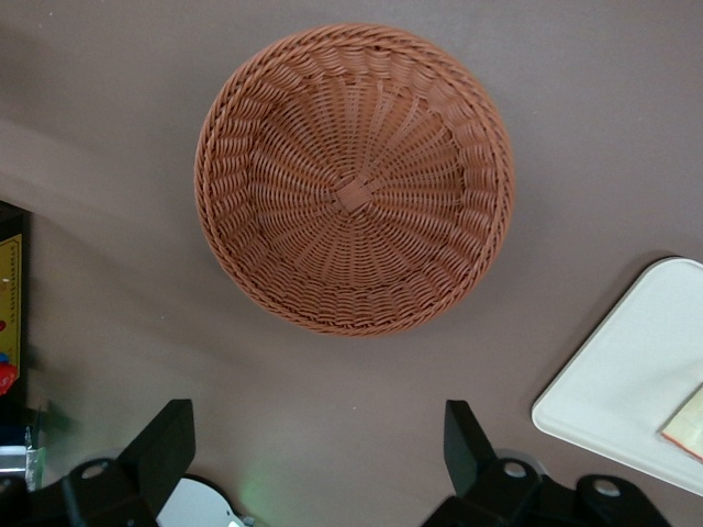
Estimate the distance from the camera to the tray seen at (x=626, y=384). Answer: 51.2cm
distance camera point (x=519, y=502) Answer: 9.2cm
Tell me whether point (x=107, y=384) is closer to the camera than point (x=559, y=17). Answer: No
Need the farther of point (x=261, y=17) and point (x=57, y=387) from the camera. Answer: Point (x=57, y=387)
